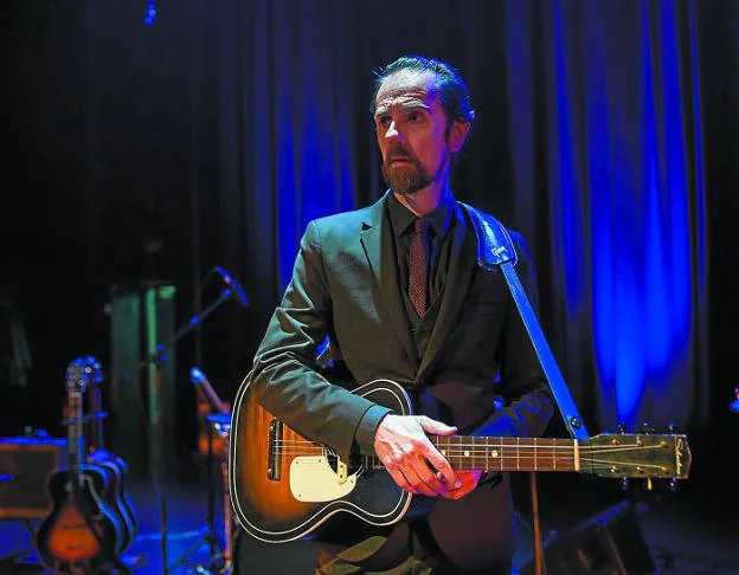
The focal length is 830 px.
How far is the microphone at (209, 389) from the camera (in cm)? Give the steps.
Edge pixels: (191, 368), (225, 413)
True size across the line of sight: about 35.7 cm
Size in pixels = sqrt((225 - 191)^2 + (413 - 368)^2) = 56 px
Distance = focal length * true size / size in pixels = 830 * 35.7 / 56 = 529.1 cm
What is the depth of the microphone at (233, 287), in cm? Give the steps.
Edge pixels: (220, 266), (246, 306)
True size across the line of sight: about 29.5 cm
Size in pixels = sqrt((246 - 220)^2 + (306 - 266)^2) = 48 px
Distance = focal length * true size / size in pixels = 830 * 29.5 / 48 = 510.1 cm
